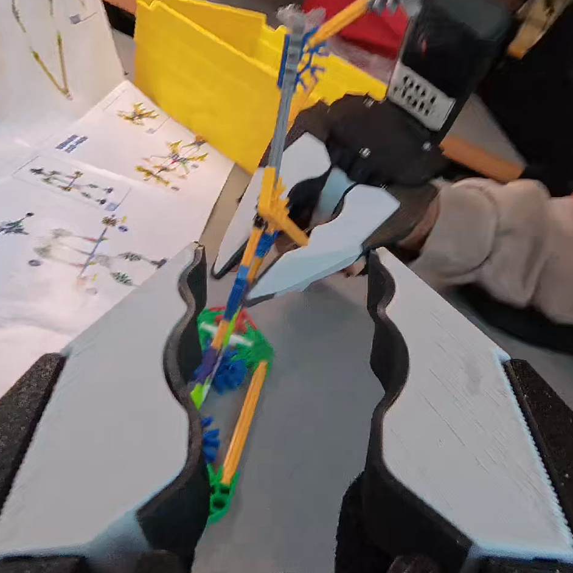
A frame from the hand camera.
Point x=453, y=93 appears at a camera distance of 26.0 centimeters.
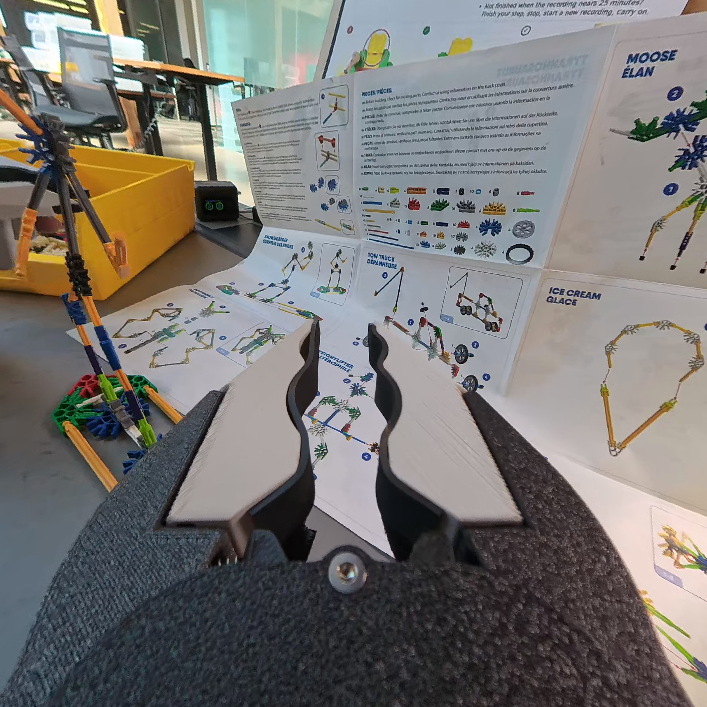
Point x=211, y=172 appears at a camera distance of 314.1 centimeters.
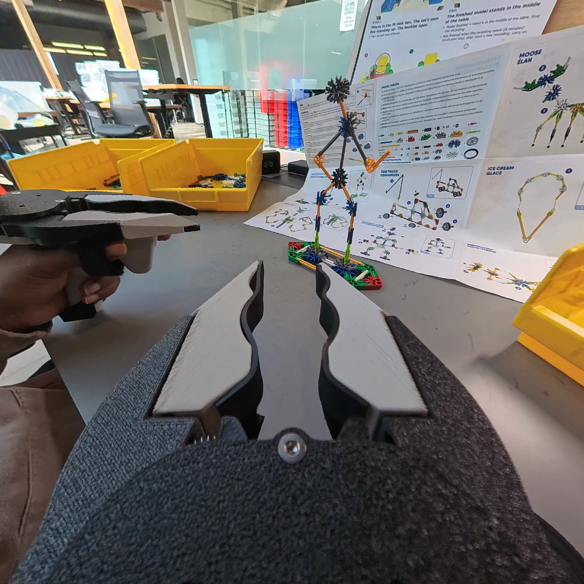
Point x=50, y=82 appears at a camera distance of 496.0 centimeters.
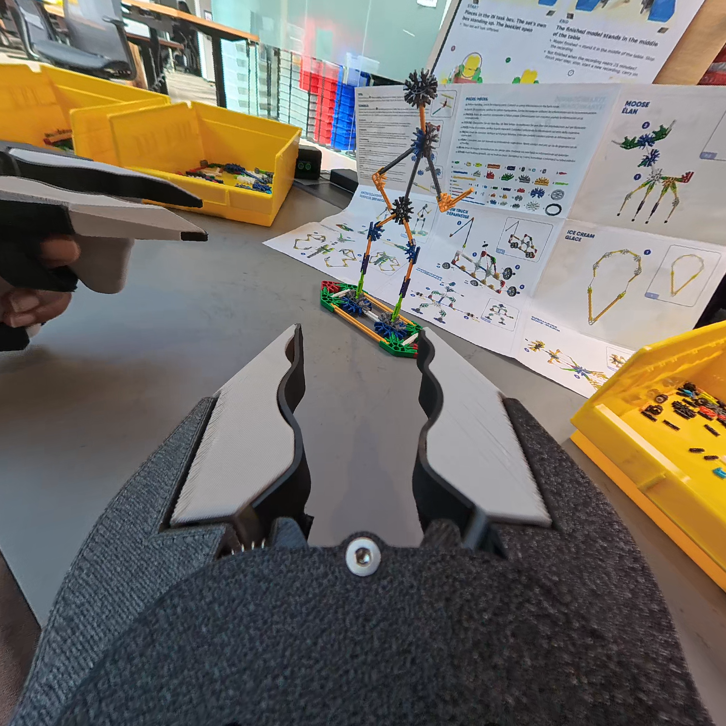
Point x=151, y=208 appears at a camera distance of 17.9 centimeters.
